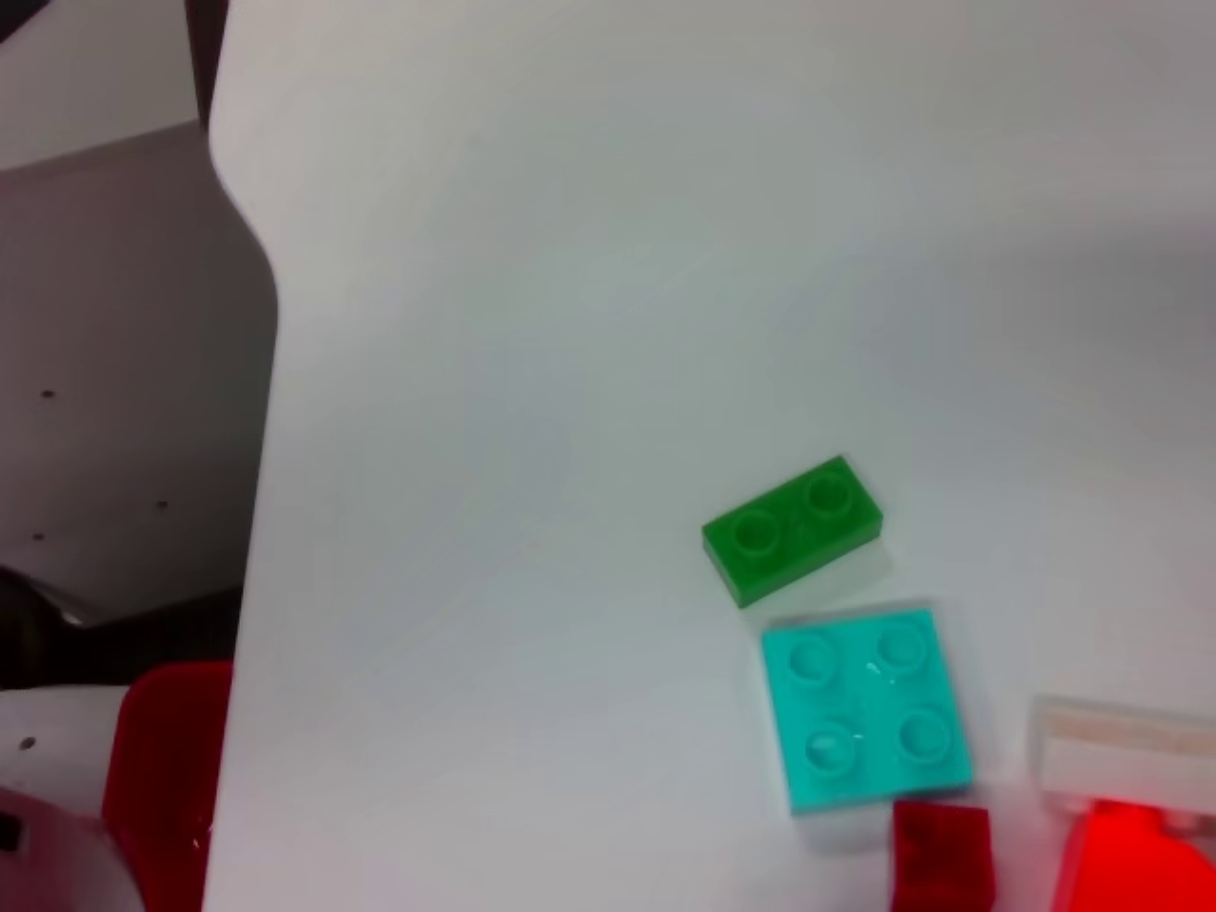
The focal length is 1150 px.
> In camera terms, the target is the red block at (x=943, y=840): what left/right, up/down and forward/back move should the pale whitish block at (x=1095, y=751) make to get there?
2.6 cm left / 1.4 cm down / 0.2 cm back
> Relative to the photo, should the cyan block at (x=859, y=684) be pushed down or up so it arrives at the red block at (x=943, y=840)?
down
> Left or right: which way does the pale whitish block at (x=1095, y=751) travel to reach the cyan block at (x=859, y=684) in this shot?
left
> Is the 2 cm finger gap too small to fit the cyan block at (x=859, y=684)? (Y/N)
Y
